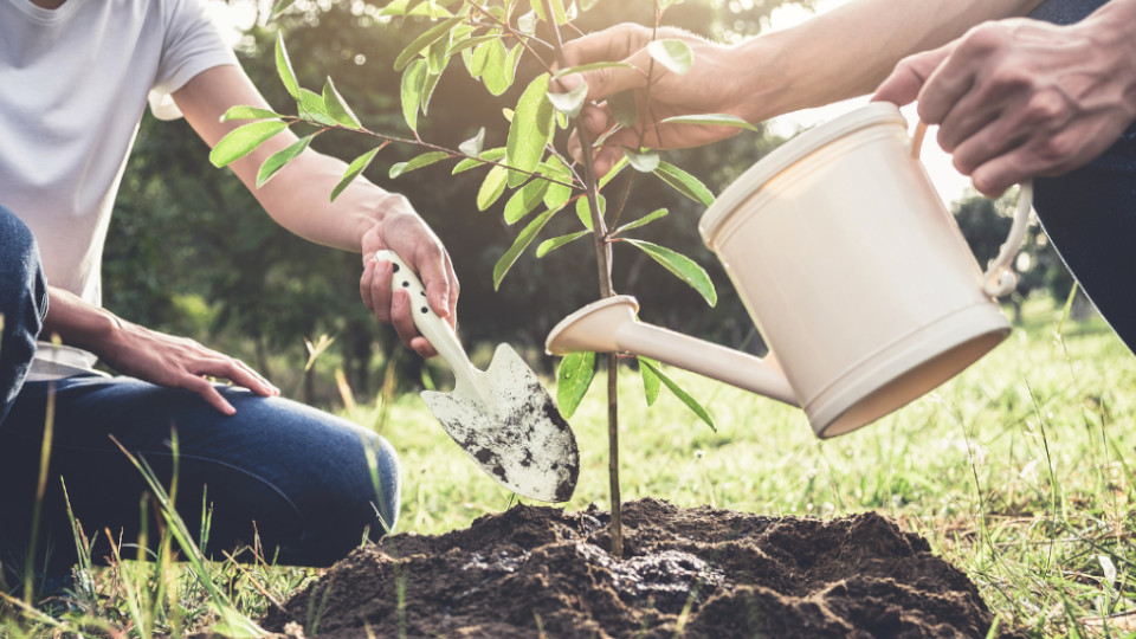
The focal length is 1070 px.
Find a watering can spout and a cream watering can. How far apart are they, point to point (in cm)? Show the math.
Watering can spout: at (663, 347), depth ≈ 81.7 cm
Cream watering can: at (833, 281), depth ≈ 74.8 cm
Offset in the image plane ≈ 12.3 cm
Depth offset = 81.7 − 74.8 = 6.9 cm
Total distance = √(offset in the image plane² + depth offset²) = √(12.3² + 6.9²) = 14.1 cm
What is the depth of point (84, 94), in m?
1.280
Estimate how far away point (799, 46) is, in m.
1.016
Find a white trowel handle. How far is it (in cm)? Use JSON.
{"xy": [428, 318], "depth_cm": 100.1}
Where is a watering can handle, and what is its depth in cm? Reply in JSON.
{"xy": [1009, 249], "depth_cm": 73.3}
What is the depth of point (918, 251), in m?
0.749
